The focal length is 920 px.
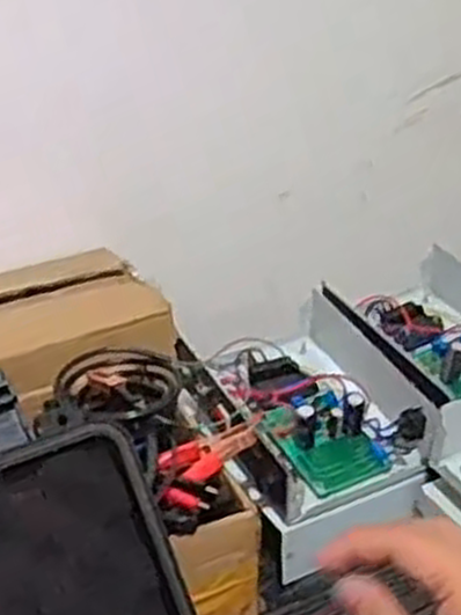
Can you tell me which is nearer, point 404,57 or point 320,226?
point 320,226

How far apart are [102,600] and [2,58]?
97.2 centimetres

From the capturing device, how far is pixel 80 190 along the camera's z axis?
1369mm

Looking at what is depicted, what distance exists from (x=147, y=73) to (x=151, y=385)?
0.737 metres

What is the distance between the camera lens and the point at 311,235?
1.429 meters

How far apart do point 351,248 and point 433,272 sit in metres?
0.478

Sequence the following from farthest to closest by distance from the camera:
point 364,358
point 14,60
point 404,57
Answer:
point 404,57 → point 14,60 → point 364,358

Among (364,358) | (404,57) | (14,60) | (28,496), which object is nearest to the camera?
(28,496)

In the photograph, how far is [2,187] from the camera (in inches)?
52.03

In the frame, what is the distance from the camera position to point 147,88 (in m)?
1.372

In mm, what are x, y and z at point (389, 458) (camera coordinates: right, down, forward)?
(133, 126, 758)

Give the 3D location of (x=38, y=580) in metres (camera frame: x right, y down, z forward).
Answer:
(-0.098, 0.140, 0.467)

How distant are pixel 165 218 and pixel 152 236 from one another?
1.30 inches

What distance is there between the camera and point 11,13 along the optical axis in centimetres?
128.9

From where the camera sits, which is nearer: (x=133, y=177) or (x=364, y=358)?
(x=364, y=358)

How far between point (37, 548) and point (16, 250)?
0.905 m

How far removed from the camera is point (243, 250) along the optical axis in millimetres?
1433

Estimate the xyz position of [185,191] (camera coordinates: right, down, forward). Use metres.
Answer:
(-0.064, -0.167, 1.408)

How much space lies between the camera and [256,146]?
1.403 meters

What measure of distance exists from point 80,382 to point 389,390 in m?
0.261

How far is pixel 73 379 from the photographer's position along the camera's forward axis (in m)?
0.740

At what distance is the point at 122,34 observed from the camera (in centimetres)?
134.8

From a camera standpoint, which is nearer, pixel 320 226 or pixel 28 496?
pixel 28 496
